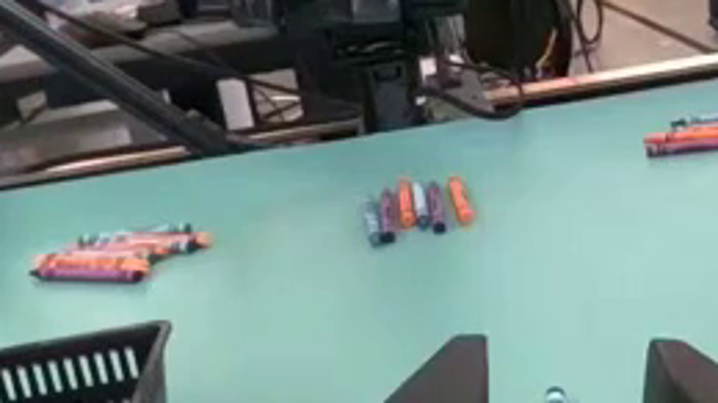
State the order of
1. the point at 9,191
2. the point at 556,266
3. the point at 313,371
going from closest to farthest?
1. the point at 313,371
2. the point at 556,266
3. the point at 9,191

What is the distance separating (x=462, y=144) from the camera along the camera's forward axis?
0.75 m

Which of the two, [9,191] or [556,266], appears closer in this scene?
[556,266]

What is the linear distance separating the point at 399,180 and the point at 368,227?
104 mm

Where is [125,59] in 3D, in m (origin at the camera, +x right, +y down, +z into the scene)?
(-0.276, -0.171, 1.131)

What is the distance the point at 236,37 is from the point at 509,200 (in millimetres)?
615

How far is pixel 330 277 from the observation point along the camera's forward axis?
559 millimetres

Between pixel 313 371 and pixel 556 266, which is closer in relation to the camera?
pixel 313 371

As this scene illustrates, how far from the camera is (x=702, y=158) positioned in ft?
2.07

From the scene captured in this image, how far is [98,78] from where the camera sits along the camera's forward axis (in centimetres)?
74.6

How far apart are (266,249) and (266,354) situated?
14.3 cm

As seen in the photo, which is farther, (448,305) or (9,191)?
(9,191)

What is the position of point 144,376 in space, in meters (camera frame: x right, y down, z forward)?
(-0.085, 0.071, 0.376)

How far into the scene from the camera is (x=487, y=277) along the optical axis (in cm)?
51.9

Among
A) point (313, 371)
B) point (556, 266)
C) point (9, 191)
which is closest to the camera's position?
point (313, 371)

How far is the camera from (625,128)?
0.72 m

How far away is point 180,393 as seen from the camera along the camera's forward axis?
46.7 cm

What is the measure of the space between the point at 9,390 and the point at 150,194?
13.76 inches

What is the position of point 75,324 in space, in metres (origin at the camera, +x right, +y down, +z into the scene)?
(-0.169, 0.075, 0.569)

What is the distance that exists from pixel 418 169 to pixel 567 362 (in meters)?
0.31

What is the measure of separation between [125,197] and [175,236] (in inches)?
4.90

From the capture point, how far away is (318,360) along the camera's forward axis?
469mm

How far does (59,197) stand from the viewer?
2.574ft
